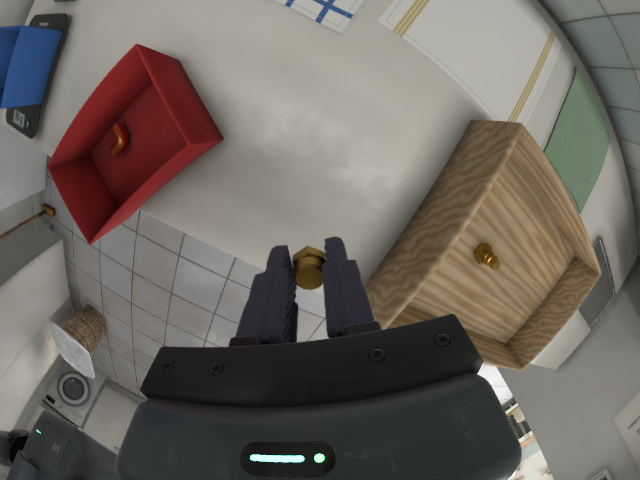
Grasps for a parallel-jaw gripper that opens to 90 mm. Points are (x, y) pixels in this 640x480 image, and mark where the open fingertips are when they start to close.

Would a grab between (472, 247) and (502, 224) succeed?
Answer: No

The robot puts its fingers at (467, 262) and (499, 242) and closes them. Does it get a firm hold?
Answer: Yes

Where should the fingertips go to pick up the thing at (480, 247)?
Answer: [[465, 268], [500, 238]]

